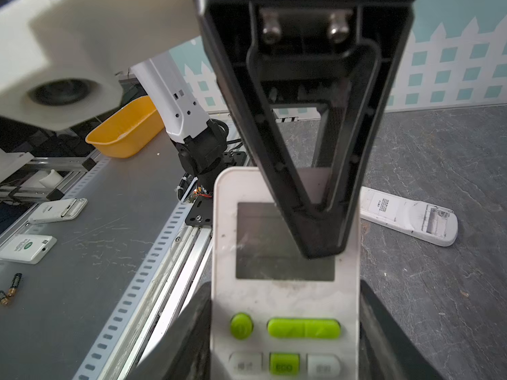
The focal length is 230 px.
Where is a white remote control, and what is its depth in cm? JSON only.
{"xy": [284, 300], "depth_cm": 8.3}
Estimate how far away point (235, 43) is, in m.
0.062
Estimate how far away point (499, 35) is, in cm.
48.5
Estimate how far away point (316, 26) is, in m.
0.066
